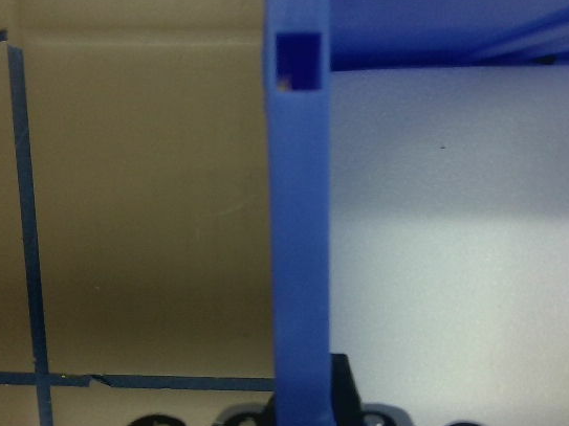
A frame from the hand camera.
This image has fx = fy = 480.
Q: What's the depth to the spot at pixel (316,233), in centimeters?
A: Approximately 9.5 cm.
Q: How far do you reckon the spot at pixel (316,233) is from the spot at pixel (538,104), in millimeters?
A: Approximately 237 mm.
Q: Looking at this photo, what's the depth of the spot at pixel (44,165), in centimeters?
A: Approximately 32.2 cm.
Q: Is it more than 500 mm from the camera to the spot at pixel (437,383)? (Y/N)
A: N.
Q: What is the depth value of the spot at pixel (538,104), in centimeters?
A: Approximately 27.6 cm.
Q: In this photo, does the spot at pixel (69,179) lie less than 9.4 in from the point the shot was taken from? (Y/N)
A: N.
